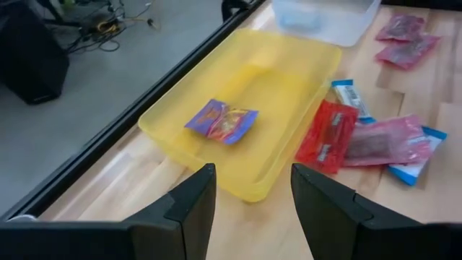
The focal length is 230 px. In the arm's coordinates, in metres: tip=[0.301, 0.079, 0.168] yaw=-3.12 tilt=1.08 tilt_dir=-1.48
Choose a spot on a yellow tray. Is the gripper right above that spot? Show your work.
Yellow tray: pixel (289, 79)
Where the gripper would land: below the image
Error right in the image ≈ 0.068 m
Error up in the image ≈ 0.280 m
Image right, in the arm's axes = (cos(yaw), sin(yaw)) = (cos(-3.12), sin(-3.12)) = (-1.000, -0.022)
Image up, in the arm's axes = (-sin(yaw), cos(yaw)) = (0.022, -1.000)
Move = error right * image right + error up * image up = 0.068 * (-1.000, -0.022) + 0.280 * (0.022, -1.000) = (-0.062, -0.281) m
New position = tip + move = (0.301, 0.079) + (-0.062, -0.281) = (0.239, -0.202) m
Distance to move = sqrt((-0.062)^2 + (-0.281)^2) = 0.288 m
Lined up (within 0.02 m)? 0.288 >= 0.02, so no
